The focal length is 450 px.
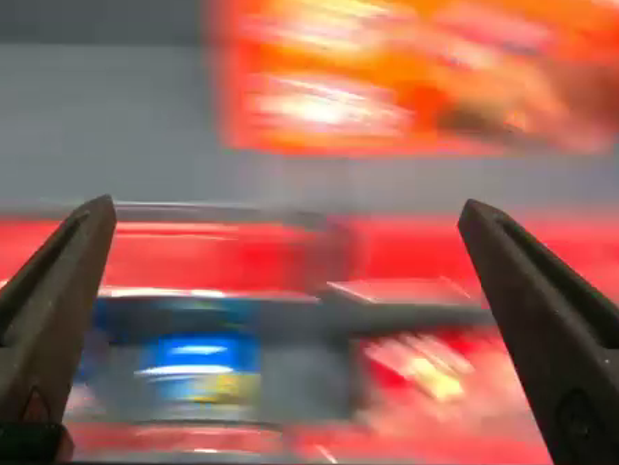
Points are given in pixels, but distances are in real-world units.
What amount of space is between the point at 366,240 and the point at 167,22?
21.3 centimetres

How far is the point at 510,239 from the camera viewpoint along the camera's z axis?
0.111 m

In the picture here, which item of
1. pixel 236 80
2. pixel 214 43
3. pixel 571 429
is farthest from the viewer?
pixel 214 43

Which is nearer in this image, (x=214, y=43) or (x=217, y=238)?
(x=217, y=238)

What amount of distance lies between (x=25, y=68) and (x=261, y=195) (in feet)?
0.596

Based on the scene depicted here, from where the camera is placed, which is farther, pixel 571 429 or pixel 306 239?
pixel 306 239

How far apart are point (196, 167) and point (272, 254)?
0.063 meters

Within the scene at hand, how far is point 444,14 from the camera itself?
0.214 metres

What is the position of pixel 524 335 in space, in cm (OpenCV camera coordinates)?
(4.4, 2.2, 10.1)

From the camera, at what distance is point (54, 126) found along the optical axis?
0.806 ft

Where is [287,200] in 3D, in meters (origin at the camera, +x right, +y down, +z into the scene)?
(-0.012, -0.017, 0.239)

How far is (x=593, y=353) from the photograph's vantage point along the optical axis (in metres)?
0.082

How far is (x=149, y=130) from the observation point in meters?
0.253

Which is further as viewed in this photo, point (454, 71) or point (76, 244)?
point (454, 71)

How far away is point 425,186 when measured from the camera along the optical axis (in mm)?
253

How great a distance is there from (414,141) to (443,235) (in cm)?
6.2

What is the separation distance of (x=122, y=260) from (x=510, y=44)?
0.222 metres

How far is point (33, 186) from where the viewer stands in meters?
0.220

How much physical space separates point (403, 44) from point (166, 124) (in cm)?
13.6

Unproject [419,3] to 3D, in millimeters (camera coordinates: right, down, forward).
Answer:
(49, -103, 208)

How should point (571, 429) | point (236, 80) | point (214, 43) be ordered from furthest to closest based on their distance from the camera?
point (214, 43)
point (236, 80)
point (571, 429)

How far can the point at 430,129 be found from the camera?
0.274 metres

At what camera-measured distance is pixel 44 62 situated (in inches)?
10.82
